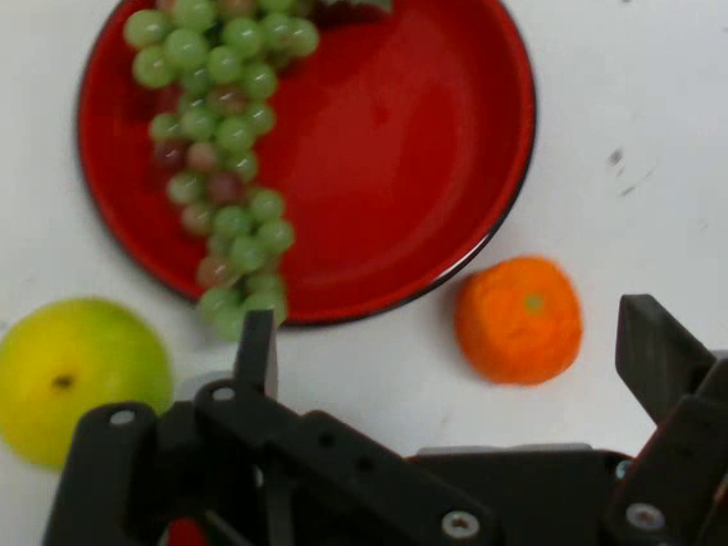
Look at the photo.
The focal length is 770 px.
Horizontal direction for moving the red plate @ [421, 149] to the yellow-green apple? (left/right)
Left.
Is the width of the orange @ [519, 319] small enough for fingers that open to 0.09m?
Yep.
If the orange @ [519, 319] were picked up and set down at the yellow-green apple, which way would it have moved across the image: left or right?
Left.
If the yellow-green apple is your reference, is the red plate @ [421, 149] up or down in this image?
Up.
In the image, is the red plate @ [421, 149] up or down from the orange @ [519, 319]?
Up.
